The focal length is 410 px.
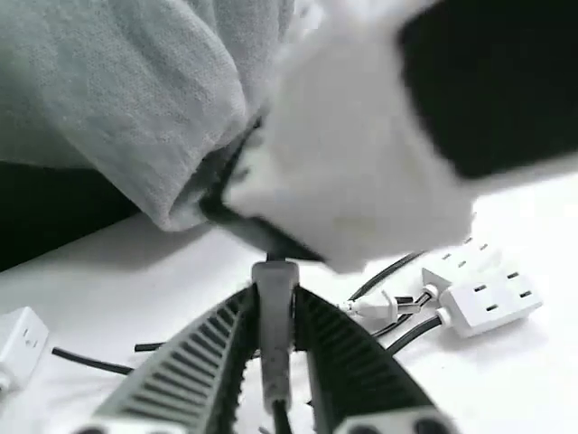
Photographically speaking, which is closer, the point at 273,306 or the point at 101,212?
the point at 273,306

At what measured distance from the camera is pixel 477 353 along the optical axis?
213 millimetres

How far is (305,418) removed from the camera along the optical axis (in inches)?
7.42

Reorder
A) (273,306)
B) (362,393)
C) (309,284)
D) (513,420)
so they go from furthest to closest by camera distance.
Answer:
1. (309,284)
2. (513,420)
3. (273,306)
4. (362,393)

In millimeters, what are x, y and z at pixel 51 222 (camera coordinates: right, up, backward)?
(-199, -8, -353)

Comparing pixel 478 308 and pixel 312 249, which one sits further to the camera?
pixel 478 308

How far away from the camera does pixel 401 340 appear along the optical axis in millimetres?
214

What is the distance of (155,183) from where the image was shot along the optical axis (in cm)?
27.8

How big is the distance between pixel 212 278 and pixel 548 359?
200mm

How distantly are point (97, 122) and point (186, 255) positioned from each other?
11.0 cm

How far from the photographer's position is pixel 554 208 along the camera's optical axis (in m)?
0.309

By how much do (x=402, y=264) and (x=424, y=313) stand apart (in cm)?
4.3

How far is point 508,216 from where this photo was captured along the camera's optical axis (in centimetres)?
30.7

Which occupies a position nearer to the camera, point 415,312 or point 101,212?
point 415,312

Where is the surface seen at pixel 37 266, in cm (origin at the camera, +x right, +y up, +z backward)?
(-19.1, -4.1, -32.0)

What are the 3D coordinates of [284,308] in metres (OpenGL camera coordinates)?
(0.001, -0.029, -0.123)

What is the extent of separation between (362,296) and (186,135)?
0.522ft

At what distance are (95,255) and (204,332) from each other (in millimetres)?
252

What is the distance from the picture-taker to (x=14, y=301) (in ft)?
0.946

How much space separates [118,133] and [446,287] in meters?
0.225

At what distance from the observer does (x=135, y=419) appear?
7.7cm

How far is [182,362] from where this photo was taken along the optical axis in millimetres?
94

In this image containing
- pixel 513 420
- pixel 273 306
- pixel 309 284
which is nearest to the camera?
pixel 273 306
